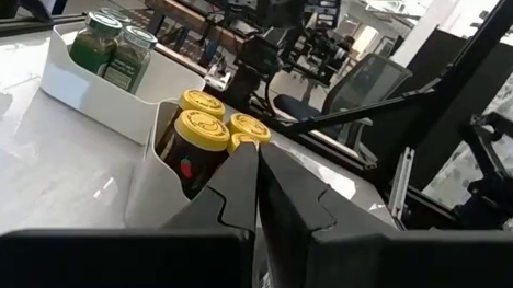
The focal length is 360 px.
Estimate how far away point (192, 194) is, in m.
0.305
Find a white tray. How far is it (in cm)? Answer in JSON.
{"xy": [123, 111], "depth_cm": 43.5}
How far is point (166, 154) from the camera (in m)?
0.303
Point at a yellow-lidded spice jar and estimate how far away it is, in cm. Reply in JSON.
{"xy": [194, 151], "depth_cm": 29.3}
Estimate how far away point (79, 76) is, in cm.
42.6
